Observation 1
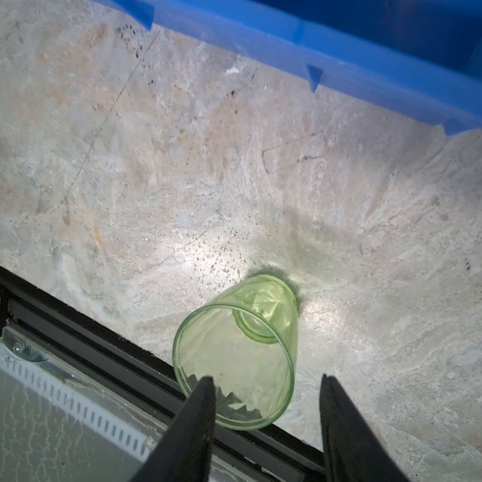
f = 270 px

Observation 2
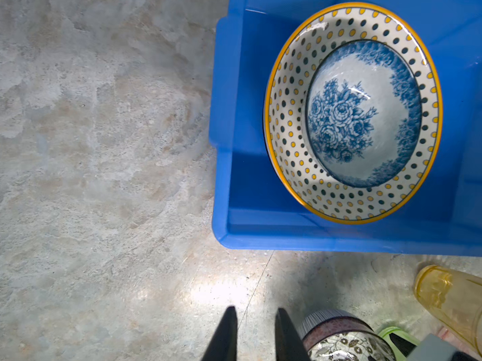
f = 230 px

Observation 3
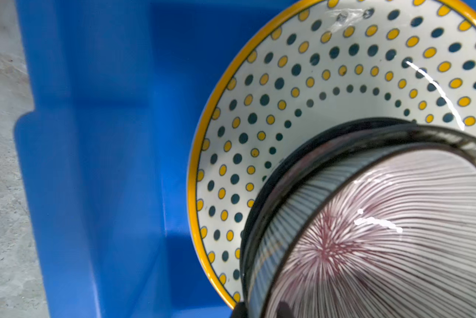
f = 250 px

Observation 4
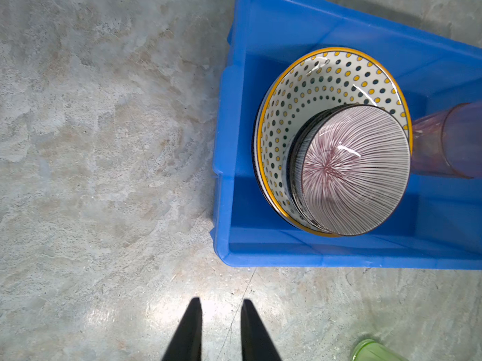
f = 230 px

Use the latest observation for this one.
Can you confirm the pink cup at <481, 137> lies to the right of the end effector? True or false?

True

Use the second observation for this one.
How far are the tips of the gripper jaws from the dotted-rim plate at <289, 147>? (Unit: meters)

0.175m

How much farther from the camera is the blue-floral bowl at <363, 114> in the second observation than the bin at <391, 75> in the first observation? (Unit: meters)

0.123m

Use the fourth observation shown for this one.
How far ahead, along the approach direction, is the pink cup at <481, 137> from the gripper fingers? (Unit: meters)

0.159m

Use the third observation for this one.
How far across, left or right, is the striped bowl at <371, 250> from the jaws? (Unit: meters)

0.059m right

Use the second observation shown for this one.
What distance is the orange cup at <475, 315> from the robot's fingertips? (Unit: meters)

0.306m

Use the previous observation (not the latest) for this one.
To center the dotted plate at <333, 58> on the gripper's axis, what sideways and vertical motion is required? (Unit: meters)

0.044m right, then 0.078m up

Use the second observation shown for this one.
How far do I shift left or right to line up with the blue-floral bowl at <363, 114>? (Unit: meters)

0.118m right

